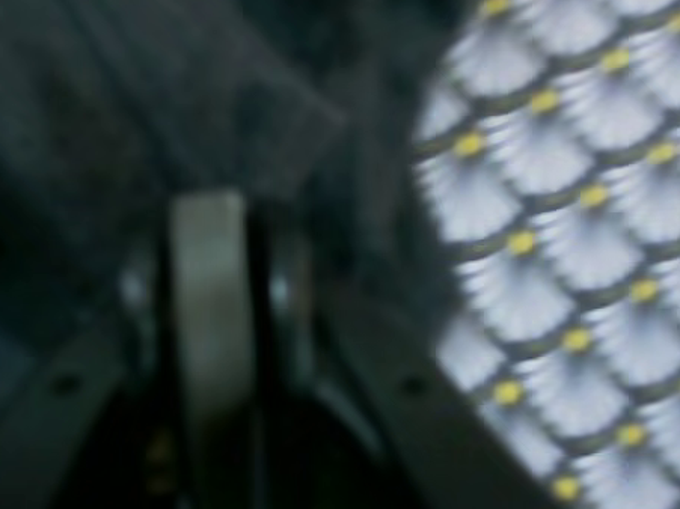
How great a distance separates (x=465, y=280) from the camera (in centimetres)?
22.1

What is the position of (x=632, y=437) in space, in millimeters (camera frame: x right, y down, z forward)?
(79, 51, 233)

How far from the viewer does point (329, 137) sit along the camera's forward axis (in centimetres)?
19.1

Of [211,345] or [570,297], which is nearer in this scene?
[211,345]

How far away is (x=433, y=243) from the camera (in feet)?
0.718

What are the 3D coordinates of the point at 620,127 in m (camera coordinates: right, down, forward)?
(0.076, -0.035, 0.244)

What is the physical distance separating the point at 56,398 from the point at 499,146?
0.170 m

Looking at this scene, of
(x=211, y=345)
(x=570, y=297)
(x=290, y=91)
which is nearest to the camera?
(x=211, y=345)

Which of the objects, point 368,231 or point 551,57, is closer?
point 368,231

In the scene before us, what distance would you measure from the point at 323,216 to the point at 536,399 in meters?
0.078

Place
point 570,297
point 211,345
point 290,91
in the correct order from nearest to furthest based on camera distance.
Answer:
1. point 211,345
2. point 290,91
3. point 570,297

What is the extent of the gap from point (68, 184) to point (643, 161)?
162 mm

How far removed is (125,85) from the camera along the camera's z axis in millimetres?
166

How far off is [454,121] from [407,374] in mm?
147

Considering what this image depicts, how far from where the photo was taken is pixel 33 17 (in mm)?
162

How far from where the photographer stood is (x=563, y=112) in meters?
0.238

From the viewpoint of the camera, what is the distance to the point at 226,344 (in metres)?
0.097

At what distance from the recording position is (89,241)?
0.161 m

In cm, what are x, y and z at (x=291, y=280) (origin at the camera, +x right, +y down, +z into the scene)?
(-0.6, 0.3, 9.9)

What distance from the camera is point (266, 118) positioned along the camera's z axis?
0.569 feet

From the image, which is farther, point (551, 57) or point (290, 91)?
point (551, 57)

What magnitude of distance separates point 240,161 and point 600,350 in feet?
0.388

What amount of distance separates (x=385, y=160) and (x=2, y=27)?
3.64 inches
